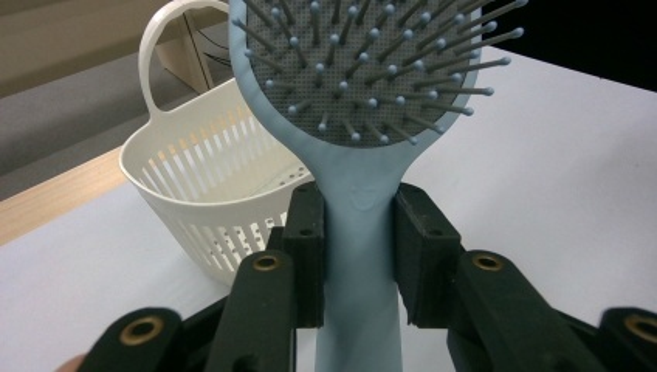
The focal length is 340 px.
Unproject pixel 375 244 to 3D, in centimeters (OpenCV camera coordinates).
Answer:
(1.3, 1.6, 9.2)

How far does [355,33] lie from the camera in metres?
0.081

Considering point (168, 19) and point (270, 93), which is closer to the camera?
point (270, 93)

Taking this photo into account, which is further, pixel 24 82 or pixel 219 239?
pixel 24 82

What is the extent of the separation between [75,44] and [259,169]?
4.554 ft

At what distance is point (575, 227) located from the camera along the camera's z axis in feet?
0.860

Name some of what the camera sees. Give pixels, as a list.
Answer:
- basket (209,202)
- loop handle (166,47)

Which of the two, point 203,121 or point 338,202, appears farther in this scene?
point 203,121

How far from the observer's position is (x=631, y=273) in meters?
0.233

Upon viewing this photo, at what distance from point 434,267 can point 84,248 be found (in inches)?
11.69

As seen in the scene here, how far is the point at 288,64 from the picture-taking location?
0.083 meters

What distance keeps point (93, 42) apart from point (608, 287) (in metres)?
1.626

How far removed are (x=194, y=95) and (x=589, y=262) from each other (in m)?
1.833

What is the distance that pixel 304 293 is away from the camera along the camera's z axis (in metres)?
0.078

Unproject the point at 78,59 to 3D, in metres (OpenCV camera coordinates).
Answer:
(-0.952, -0.482, 1.267)

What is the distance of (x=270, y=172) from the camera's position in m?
0.300

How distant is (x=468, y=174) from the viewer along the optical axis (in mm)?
309

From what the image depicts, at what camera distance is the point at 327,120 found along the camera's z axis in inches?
3.39
